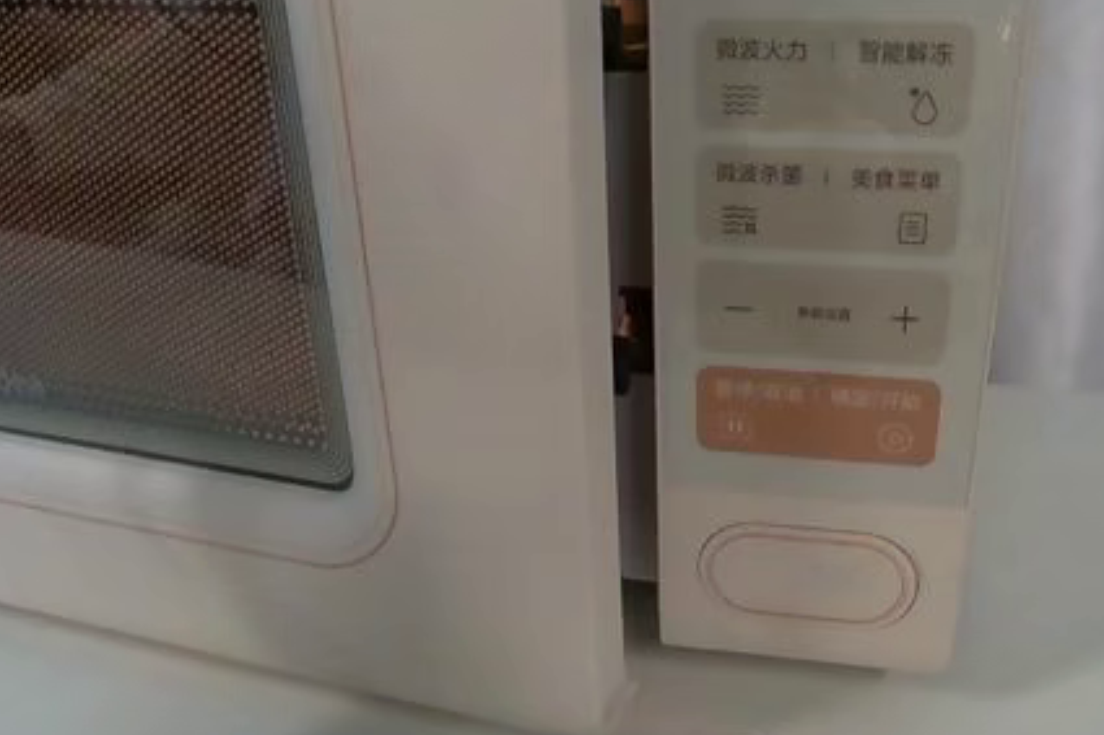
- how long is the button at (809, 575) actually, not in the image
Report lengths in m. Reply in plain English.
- Approximately 0.057 metres.
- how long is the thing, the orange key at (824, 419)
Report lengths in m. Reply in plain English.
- About 0.058 metres.
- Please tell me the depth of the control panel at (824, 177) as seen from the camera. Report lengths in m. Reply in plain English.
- 0.224 metres or so.
